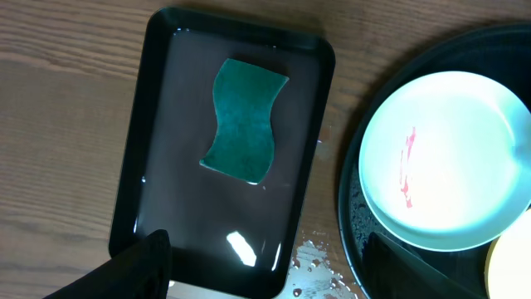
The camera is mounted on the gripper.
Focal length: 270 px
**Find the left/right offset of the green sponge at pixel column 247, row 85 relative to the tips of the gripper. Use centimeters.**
That's 1.9 cm to the left.

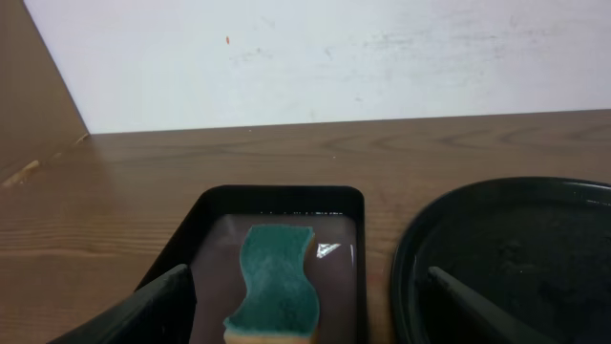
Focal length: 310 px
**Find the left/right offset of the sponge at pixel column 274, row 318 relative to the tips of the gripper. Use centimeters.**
That's 2.5 cm to the left.

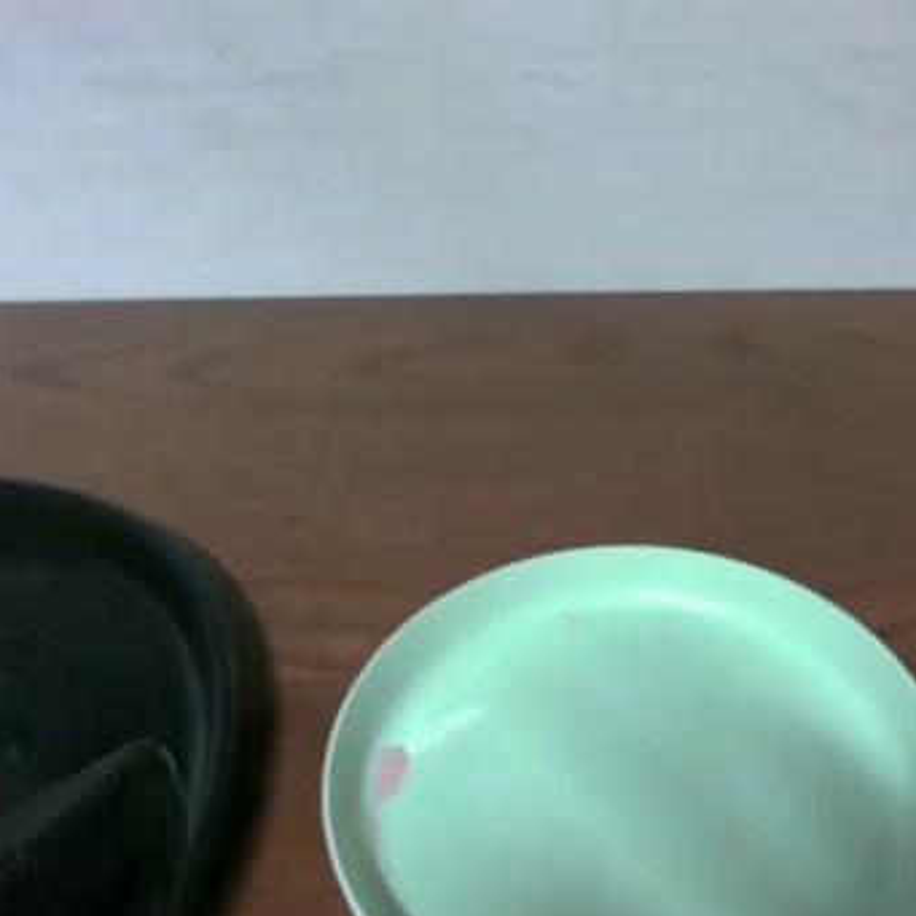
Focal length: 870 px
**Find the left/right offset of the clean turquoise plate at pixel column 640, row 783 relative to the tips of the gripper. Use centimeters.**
That's 1.6 cm to the right.

